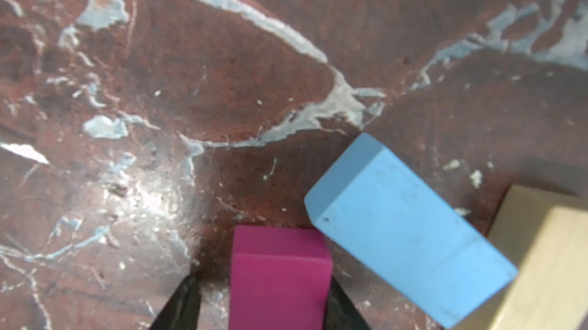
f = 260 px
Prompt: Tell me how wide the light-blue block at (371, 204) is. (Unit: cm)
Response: 2.8

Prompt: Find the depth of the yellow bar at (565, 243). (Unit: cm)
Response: 7.8

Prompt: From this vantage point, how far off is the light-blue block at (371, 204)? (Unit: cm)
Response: 7.3

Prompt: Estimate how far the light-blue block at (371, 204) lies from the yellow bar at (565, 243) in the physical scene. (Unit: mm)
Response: 62

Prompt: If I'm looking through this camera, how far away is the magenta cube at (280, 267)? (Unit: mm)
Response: 81

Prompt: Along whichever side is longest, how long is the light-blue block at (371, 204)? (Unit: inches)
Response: 2.4

